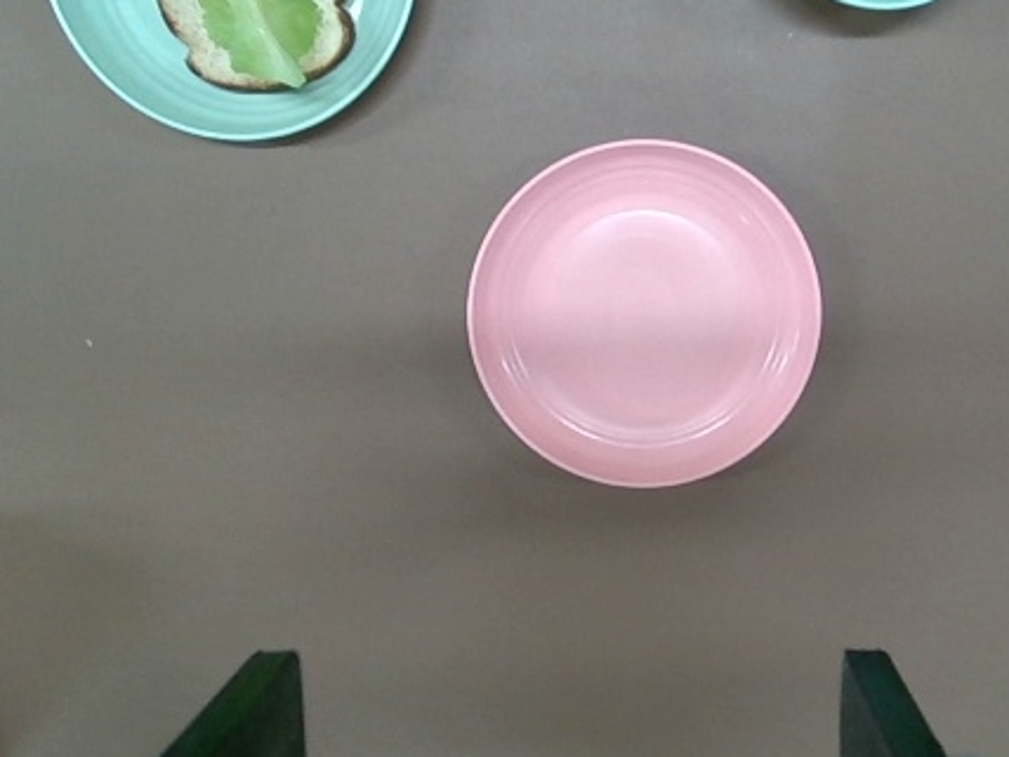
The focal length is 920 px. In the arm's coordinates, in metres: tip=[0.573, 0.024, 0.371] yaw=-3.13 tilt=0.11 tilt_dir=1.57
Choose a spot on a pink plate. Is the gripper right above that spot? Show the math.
Pink plate: pixel (642, 293)
Spot straight below the gripper: (615, 303)
Gap right in the image ≈ 0.016 m
Gap up in the image ≈ 0.006 m
Image right, in the arm's axes = (cos(yaw), sin(yaw)) = (cos(-3.13), sin(-3.13)) = (-1.000, -0.012)
Image up, in the arm's axes = (-sin(yaw), cos(yaw)) = (0.012, -1.000)
Move = gap right · image right + gap up · image up = 0.016 · (-1.000, -0.012) + 0.006 · (0.012, -1.000) = (-0.016, -0.006) m
Target = tip + move = (0.573, 0.024) + (-0.016, -0.006) = (0.557, 0.018) m
Distance to move = √((-0.016)² + (-0.006)²) = 0.017 m
Lined up (within 0.02 m)? 0.017 < 0.02, so yes
